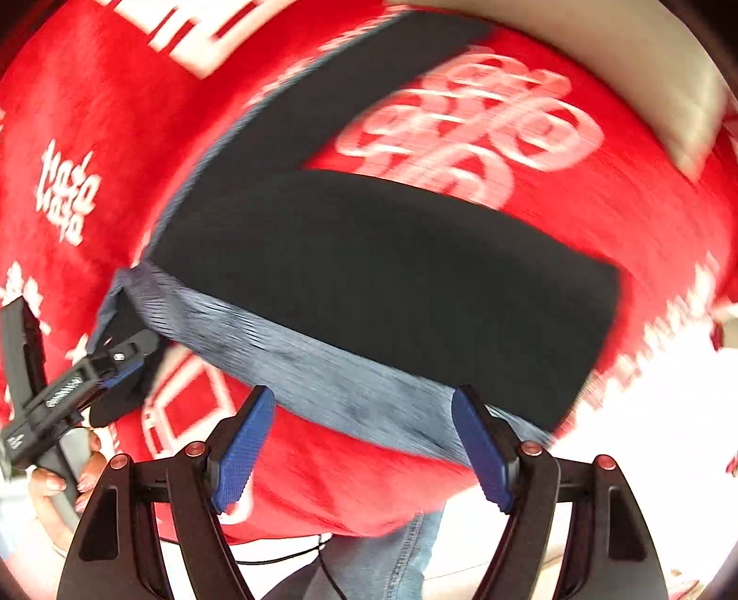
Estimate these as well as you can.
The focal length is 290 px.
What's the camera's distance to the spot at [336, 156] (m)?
0.205
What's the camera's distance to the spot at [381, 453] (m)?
0.175
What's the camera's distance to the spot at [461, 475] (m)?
0.172
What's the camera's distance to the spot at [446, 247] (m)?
0.162
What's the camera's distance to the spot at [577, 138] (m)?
0.133
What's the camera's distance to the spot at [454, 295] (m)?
0.158
